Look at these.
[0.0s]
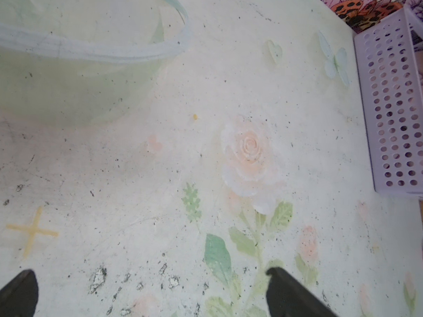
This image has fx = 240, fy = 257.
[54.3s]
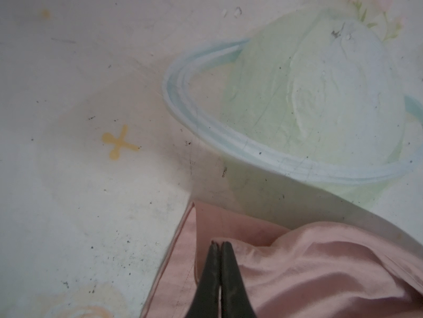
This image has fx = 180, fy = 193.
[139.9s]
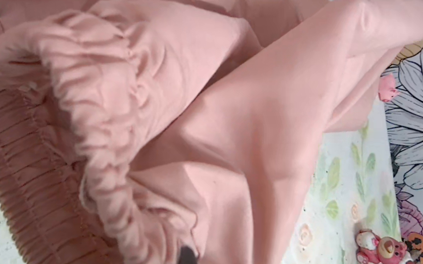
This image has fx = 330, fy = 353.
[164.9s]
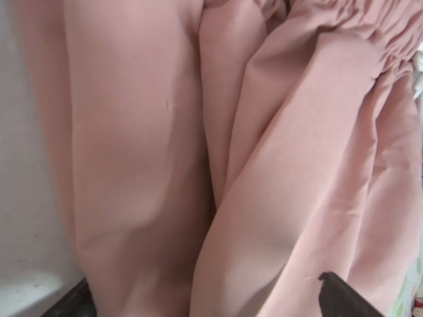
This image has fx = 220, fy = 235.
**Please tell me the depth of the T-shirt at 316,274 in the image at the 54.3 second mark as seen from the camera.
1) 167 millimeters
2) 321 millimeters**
1)

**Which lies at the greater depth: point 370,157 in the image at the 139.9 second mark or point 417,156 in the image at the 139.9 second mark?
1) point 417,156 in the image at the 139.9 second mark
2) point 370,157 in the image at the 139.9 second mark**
1)

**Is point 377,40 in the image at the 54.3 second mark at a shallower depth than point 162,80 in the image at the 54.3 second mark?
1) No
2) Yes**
1)

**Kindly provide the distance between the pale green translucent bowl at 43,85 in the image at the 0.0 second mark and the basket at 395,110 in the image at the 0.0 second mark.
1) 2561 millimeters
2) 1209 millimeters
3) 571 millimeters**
3)

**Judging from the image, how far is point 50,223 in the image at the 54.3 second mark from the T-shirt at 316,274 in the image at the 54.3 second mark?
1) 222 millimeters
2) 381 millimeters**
1)

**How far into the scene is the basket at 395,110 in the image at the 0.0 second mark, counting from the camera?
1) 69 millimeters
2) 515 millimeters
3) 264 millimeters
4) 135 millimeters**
2)

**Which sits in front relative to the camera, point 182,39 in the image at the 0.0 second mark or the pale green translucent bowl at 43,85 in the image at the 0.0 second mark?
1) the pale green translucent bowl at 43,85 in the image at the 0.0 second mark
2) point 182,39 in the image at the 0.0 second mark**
1)

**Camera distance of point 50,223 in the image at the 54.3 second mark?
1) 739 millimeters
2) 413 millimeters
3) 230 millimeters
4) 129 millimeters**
4)

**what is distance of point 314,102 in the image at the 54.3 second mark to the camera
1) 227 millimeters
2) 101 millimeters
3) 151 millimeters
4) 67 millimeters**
3)

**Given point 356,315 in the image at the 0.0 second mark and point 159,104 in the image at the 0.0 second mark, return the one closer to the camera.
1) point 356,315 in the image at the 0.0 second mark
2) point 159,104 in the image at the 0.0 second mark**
2)

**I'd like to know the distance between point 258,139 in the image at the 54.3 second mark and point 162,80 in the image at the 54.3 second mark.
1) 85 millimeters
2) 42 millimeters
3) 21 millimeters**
1)

